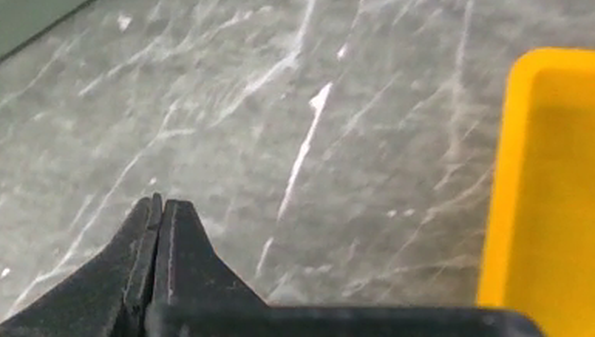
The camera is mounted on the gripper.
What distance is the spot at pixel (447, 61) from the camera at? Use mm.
456mm
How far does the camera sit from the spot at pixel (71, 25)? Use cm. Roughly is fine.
54cm
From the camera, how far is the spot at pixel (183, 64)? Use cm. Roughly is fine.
51cm
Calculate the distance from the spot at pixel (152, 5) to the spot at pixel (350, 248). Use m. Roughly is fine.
0.25m
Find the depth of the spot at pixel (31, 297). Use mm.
499mm
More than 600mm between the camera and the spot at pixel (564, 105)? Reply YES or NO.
NO
